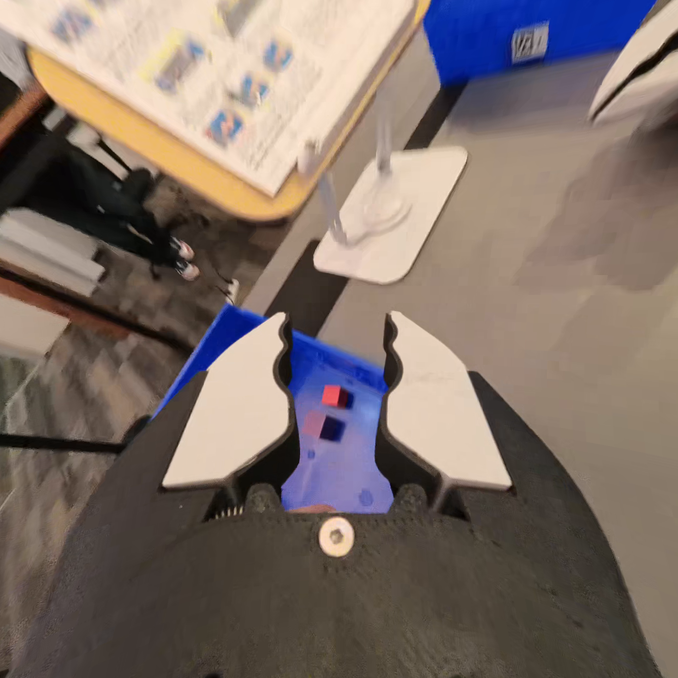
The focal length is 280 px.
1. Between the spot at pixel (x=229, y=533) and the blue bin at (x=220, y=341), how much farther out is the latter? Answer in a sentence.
With the spot at pixel (x=229, y=533) set to zero depth, the blue bin at (x=220, y=341) sits at 29.2 cm.
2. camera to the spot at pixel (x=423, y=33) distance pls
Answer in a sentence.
In camera coordinates, the spot at pixel (x=423, y=33) has a depth of 57.5 cm.
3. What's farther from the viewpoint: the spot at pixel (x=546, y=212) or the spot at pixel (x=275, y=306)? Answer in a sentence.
Of the spot at pixel (x=546, y=212) and the spot at pixel (x=275, y=306), the more distant from the viewpoint is the spot at pixel (x=275, y=306).
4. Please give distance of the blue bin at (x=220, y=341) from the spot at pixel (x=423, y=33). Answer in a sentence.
The estimated distance from the spot at pixel (x=423, y=33) to the blue bin at (x=220, y=341) is 73.4 cm.
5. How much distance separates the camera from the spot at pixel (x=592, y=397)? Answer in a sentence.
The spot at pixel (x=592, y=397) has a depth from the camera of 22.6 cm.
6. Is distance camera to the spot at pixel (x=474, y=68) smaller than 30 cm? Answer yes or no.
No
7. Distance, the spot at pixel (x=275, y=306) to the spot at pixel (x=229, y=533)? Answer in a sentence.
Measured point to point, the spot at pixel (x=275, y=306) and the spot at pixel (x=229, y=533) are 42.1 cm apart.
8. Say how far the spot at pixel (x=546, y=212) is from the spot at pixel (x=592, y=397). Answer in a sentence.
A straight line from the spot at pixel (x=546, y=212) to the spot at pixel (x=592, y=397) would be 19.8 cm long.
